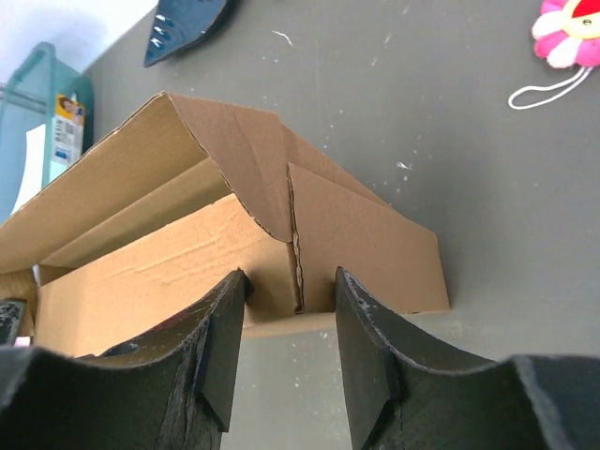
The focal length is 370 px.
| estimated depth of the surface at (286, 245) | 5.6 inches |
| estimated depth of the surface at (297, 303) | 5.4 inches |
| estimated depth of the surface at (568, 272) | 9.2 inches |
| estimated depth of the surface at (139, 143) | 5.8 inches |
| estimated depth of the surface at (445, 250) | 11.0 inches |
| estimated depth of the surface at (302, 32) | 15.4 inches |
